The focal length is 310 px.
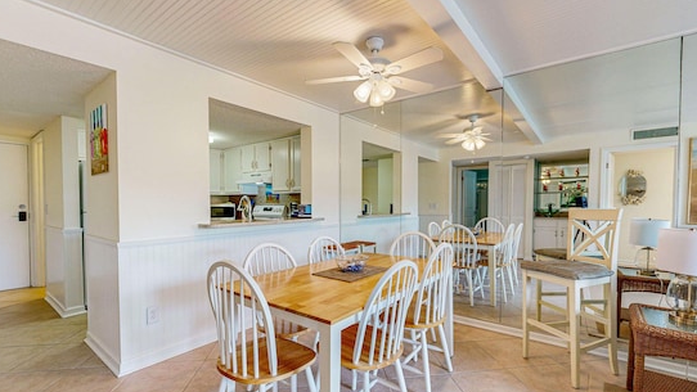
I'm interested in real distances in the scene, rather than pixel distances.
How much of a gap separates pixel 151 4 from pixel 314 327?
2071 mm

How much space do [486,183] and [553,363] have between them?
1704mm

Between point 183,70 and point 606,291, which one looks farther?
point 183,70

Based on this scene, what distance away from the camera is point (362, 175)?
415cm

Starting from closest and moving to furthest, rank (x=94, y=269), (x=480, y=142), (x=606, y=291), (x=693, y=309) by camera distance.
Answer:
(x=693, y=309) < (x=606, y=291) < (x=94, y=269) < (x=480, y=142)

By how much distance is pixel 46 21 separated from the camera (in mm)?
1955

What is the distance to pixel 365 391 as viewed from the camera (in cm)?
145

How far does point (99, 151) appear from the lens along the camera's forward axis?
95.1 inches

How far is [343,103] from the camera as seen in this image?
3717mm

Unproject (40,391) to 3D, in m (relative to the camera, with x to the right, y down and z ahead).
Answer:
(-1.94, 1.24, 1.96)

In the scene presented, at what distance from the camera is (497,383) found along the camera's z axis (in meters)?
1.94

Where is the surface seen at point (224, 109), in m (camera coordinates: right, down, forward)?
(-1.22, -0.85, 3.14)

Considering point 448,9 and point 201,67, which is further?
point 201,67

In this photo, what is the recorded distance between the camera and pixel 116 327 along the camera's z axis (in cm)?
221

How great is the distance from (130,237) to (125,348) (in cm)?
79

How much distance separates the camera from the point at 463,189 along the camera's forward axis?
334 cm

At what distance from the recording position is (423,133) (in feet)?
13.1

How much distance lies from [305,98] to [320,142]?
1.74ft

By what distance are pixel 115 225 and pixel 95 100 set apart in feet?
3.42

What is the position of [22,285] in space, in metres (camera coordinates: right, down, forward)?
(-4.46, 1.25, 4.33)

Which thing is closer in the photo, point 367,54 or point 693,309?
point 693,309

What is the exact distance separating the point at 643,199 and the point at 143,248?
3765mm

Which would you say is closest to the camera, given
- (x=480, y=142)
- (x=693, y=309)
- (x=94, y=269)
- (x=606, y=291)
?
(x=693, y=309)
